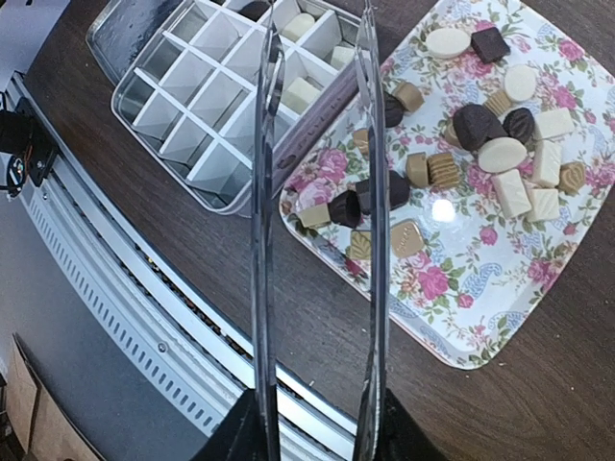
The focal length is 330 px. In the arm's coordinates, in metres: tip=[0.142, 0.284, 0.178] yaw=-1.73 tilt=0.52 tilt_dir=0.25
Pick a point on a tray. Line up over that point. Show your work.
Tray: pixel (464, 293)
Where the gripper would land: (363, 306)
Gap right in the image: about 0.082 m
Gap up in the image: about 0.009 m
Image right, in the arm's axes = (cos(yaw), sin(yaw)) = (cos(-1.73), sin(-1.73)) = (-0.159, -0.987)
Image up, in the arm's axes = (-sin(yaw), cos(yaw)) = (0.987, -0.159)
Move = gap right * image right + gap up * image up = 0.082 * (-0.159, -0.987) + 0.009 * (0.987, -0.159) = (-0.004, -0.082) m
New position = tip + move = (0.142, 0.284) + (-0.004, -0.082) = (0.138, 0.202) m
Length of the move = sqrt((-0.004)^2 + (-0.082)^2) = 0.082 m
Lined up before moving (within 0.02 m)? 0.082 >= 0.02, so no
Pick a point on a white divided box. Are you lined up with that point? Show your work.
White divided box: pixel (214, 88)
Where the gripper would land: (363, 306)
Gap right in the image: about -0.108 m
Gap up in the image: about 0.179 m
Image right, in the arm's axes = (cos(yaw), sin(yaw)) = (cos(-1.73), sin(-1.73)) = (-0.159, -0.987)
Image up, in the arm's axes = (-sin(yaw), cos(yaw)) = (0.987, -0.159)
Move = gap right * image right + gap up * image up = -0.108 * (-0.159, -0.987) + 0.179 * (0.987, -0.159) = (0.194, 0.078) m
New position = tip + move = (0.142, 0.284) + (0.194, 0.078) = (0.336, 0.362) m
Length of the move = sqrt(0.194^2 + 0.078^2) = 0.209 m
Lined up (within 0.02 m)? 0.209 >= 0.02, so no
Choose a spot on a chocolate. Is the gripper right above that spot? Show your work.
Chocolate: pixel (520, 124)
Where the gripper would land: (363, 306)
Gap right in the image: about 0.133 m
Gap up in the image: about 0.138 m
Image right, in the arm's axes = (cos(yaw), sin(yaw)) = (cos(-1.73), sin(-1.73)) = (-0.159, -0.987)
Image up, in the arm's axes = (-sin(yaw), cos(yaw)) = (0.987, -0.159)
Move = gap right * image right + gap up * image up = 0.133 * (-0.159, -0.987) + 0.138 * (0.987, -0.159) = (0.115, -0.153) m
New position = tip + move = (0.142, 0.284) + (0.115, -0.153) = (0.257, 0.131) m
Length of the move = sqrt(0.115^2 + (-0.153)^2) = 0.191 m
Lined up (within 0.02 m)? 0.191 >= 0.02, so no
